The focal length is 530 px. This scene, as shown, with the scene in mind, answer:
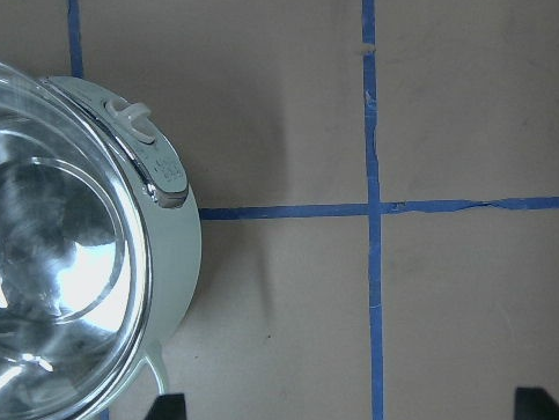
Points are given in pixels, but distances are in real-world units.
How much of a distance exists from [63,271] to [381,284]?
0.847ft

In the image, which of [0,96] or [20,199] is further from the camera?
[20,199]

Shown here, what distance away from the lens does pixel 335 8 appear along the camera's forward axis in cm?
42.4

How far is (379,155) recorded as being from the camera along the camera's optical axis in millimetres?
435

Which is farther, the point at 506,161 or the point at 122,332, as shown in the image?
the point at 506,161

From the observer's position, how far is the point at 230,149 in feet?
1.468

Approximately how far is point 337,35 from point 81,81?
197mm

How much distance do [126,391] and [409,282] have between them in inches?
10.52

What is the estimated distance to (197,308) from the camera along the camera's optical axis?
0.468m

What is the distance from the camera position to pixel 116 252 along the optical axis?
0.424 m

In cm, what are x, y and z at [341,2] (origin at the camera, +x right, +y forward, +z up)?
(5.0, 42.3, 16.5)

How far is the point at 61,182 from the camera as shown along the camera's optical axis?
42.4 cm

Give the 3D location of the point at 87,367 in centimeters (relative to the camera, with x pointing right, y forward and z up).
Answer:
(-13.1, 37.5, -10.8)

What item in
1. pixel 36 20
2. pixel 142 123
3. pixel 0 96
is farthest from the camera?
pixel 36 20

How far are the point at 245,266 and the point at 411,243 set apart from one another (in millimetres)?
141

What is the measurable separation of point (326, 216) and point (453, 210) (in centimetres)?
10.4

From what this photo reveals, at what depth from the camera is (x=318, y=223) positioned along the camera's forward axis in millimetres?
447

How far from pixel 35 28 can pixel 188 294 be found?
255 mm

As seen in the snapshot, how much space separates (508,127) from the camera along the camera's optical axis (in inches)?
16.56

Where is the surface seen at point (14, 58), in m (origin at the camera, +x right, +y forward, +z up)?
(-0.221, 0.457, 0.127)

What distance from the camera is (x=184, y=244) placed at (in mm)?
389

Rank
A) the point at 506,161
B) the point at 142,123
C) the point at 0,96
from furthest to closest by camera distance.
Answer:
the point at 506,161 > the point at 142,123 > the point at 0,96
